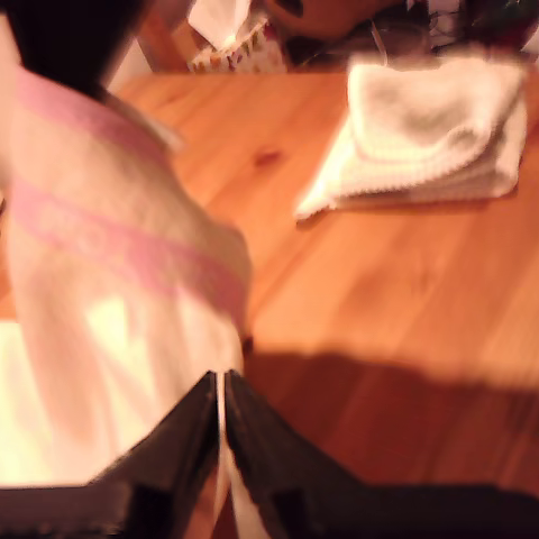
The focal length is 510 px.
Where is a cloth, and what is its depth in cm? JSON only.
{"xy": [436, 134], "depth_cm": 37.4}
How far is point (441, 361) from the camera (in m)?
0.291
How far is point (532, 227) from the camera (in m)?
0.328
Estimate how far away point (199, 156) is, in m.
0.557
